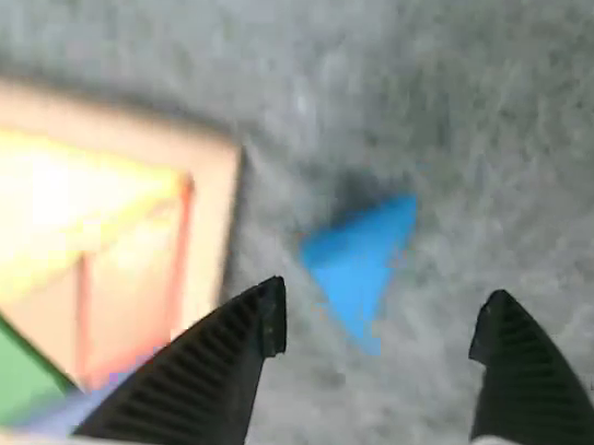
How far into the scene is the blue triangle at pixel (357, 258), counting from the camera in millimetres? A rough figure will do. From where the picture was taken, the blue triangle at pixel (357, 258) is about 136 mm away.
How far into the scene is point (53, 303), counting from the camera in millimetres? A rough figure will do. From where the picture was taken, point (53, 303) is about 147 mm away.
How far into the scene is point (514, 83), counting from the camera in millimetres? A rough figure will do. From where the picture was taken, point (514, 83) is about 120 mm away.
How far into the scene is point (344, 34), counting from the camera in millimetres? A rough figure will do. From where the picture was taken, point (344, 34) is about 118 mm away.
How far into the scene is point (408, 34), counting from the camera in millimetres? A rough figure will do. From where the picture was taken, point (408, 34) is about 117 mm away.
